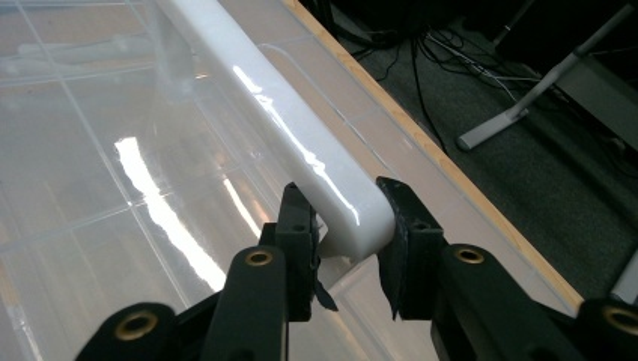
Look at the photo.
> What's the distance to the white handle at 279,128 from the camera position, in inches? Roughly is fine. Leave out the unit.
4
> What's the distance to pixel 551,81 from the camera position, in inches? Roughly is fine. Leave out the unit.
52
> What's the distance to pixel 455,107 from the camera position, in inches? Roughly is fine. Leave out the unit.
59
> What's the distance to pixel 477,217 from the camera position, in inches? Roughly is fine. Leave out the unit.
15
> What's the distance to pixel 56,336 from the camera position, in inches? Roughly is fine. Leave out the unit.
9
